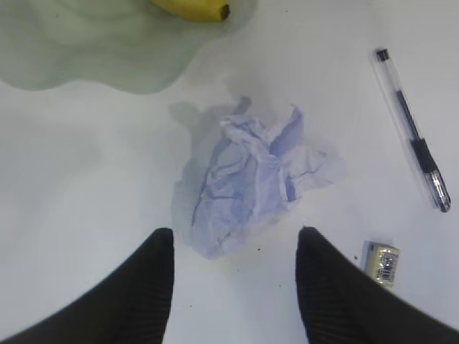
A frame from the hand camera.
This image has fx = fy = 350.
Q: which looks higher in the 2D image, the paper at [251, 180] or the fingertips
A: the paper at [251, 180]
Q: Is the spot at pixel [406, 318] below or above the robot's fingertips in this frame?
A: below
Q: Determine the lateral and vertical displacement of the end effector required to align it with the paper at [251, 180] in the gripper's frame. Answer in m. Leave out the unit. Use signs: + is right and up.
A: 0.011, -0.022
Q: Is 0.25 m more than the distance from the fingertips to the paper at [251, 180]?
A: yes
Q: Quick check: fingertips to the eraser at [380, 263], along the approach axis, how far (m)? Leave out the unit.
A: 0.145
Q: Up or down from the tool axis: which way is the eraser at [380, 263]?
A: down
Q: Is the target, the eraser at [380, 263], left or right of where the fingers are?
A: right
